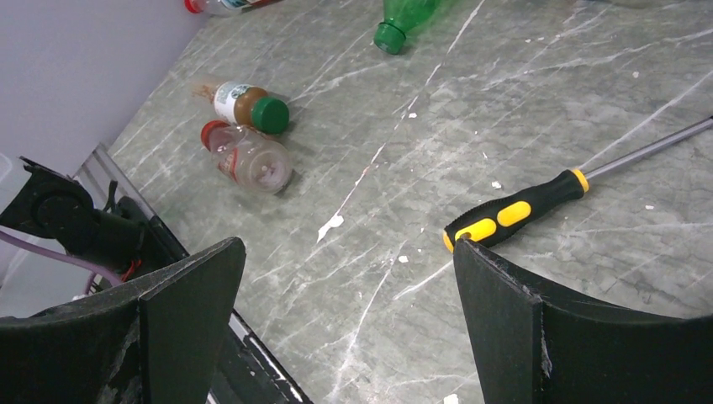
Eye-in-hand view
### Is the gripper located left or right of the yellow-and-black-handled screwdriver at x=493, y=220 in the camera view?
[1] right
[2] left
2

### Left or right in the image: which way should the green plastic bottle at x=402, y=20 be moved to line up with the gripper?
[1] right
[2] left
2

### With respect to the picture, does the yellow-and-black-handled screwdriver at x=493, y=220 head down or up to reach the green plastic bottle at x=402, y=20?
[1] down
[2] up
2

